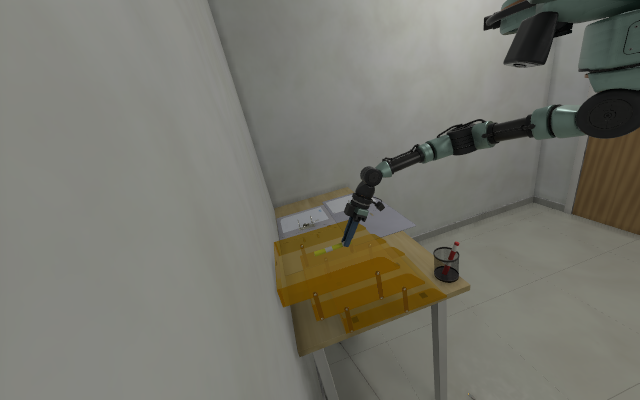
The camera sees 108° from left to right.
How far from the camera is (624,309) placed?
1.347 metres

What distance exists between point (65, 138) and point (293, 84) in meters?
1.657

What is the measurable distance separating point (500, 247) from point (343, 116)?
1.722 metres

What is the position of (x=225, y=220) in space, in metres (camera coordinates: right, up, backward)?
(-0.144, -0.031, -0.359)

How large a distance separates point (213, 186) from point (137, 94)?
0.537 feet

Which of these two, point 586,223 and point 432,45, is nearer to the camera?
point 432,45

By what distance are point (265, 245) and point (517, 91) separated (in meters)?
2.518

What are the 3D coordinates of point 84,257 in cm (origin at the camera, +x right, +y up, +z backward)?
(-10.7, -2.6, -10.6)

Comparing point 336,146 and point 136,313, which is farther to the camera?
point 336,146

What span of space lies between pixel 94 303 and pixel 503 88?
2.688 m

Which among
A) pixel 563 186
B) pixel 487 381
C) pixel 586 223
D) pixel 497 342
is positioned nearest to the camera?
pixel 487 381

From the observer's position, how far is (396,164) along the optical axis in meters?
0.742

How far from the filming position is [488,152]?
7.101 feet

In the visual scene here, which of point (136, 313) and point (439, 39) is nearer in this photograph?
point (136, 313)

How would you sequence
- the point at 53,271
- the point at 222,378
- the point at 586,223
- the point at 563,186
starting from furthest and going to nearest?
the point at 563,186
the point at 586,223
the point at 222,378
the point at 53,271

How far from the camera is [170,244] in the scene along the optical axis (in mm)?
182

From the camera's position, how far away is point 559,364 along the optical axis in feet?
3.865

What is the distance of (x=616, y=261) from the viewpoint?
1.642 m

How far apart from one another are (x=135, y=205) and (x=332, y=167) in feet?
5.679

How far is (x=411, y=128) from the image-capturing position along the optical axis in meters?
1.903

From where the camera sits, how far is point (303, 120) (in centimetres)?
168.3

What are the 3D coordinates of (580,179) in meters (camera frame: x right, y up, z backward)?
(2.274, 0.179, -2.053)

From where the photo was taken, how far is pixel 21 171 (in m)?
0.091
